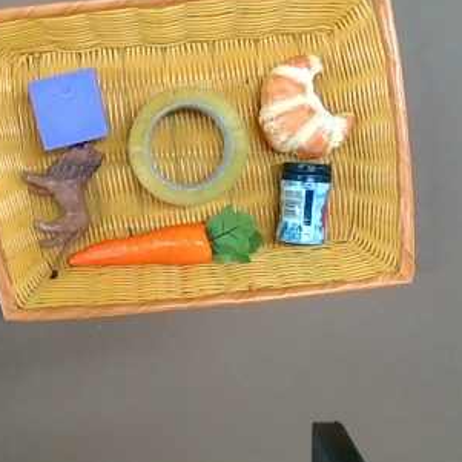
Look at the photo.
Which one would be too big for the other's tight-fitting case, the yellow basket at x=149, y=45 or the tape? The yellow basket
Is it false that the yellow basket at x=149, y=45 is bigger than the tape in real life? No
